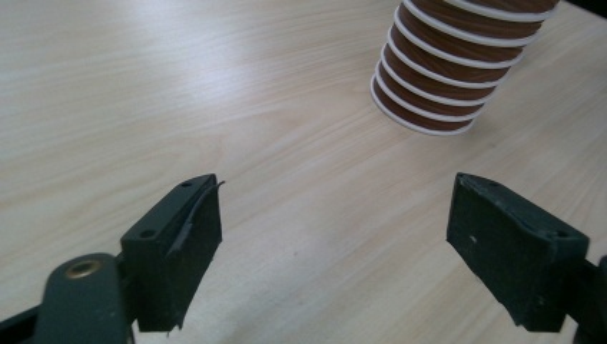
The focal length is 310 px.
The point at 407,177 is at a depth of 200 mm.
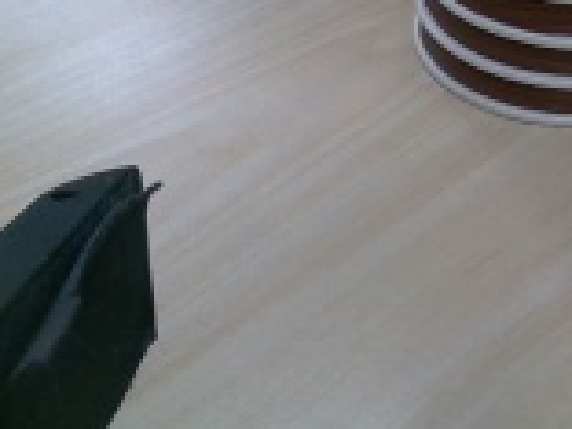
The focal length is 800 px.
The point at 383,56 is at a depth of 260 mm.
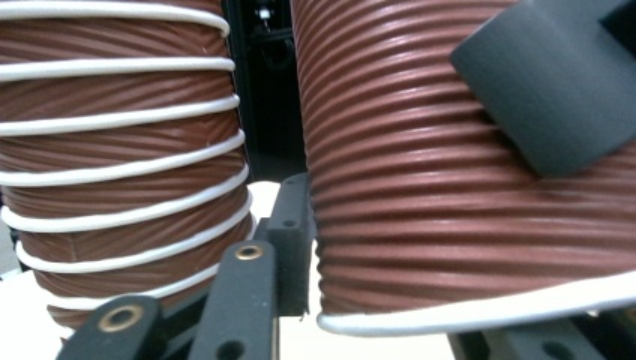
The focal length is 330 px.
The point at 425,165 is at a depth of 62 mm.
